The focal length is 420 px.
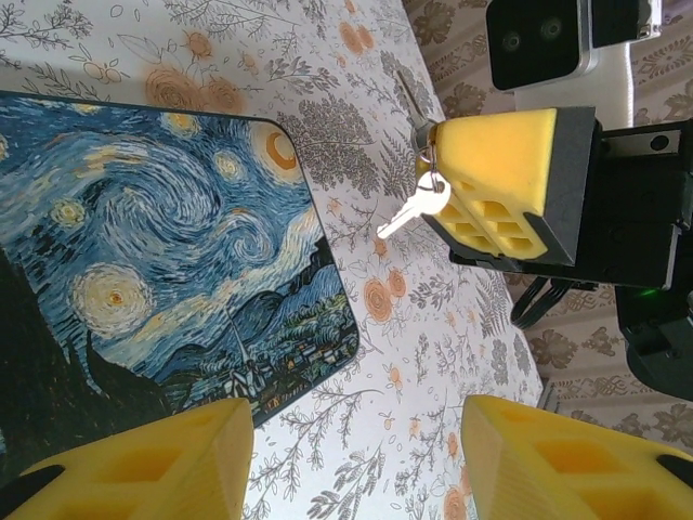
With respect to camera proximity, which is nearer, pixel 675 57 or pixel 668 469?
pixel 668 469

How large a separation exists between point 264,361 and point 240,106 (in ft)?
0.695

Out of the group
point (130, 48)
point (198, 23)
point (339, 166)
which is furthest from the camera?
point (339, 166)

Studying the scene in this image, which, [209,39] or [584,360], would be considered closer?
[209,39]

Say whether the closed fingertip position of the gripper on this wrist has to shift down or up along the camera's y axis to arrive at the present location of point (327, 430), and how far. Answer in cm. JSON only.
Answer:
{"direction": "down", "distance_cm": 8.1}

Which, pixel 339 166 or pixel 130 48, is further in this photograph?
pixel 339 166

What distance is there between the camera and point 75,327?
120 millimetres

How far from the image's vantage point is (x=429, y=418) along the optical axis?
38.3 centimetres

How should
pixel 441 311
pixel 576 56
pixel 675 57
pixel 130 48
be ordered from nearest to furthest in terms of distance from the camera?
pixel 576 56, pixel 130 48, pixel 441 311, pixel 675 57

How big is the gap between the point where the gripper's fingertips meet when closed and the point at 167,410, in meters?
0.074

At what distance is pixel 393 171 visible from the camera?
18.35 inches

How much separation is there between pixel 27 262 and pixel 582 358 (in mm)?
720

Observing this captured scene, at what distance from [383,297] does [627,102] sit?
0.243 m

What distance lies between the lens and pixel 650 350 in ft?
0.758

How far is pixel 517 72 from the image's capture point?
0.636 ft

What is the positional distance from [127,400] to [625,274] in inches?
6.96

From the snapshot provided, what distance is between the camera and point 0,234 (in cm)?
11.2

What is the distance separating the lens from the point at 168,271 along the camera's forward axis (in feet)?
0.483

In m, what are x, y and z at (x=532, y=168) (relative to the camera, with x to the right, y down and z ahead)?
(0.056, -0.028, 0.129)

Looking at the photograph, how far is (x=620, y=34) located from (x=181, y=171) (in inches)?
7.35

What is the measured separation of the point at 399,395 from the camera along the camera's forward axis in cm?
35.8

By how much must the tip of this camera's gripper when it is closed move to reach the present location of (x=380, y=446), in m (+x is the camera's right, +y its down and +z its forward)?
(0.021, 0.108, 0.228)

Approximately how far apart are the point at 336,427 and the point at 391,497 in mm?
78

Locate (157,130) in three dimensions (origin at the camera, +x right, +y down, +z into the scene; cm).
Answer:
(-7.3, -4.9, 15.9)

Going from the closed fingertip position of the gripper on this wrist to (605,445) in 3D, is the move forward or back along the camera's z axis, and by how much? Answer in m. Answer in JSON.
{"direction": "back", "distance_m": 0.026}

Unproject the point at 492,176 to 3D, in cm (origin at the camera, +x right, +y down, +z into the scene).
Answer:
(4.4, -2.6, 12.9)

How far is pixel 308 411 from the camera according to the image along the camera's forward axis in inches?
10.87
